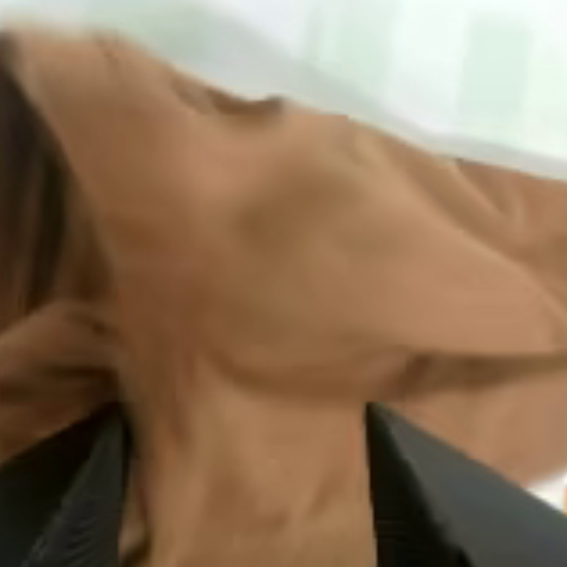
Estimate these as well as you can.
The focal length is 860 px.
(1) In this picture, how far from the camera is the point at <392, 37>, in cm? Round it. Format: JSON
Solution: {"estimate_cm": 31}
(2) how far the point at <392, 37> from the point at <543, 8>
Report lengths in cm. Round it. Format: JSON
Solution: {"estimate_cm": 9}
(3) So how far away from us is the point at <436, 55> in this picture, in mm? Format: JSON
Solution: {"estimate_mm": 325}
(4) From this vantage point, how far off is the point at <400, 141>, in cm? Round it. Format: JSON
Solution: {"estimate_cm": 31}
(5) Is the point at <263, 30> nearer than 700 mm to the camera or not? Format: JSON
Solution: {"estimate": true}
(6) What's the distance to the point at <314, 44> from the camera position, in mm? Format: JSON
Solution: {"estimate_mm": 289}
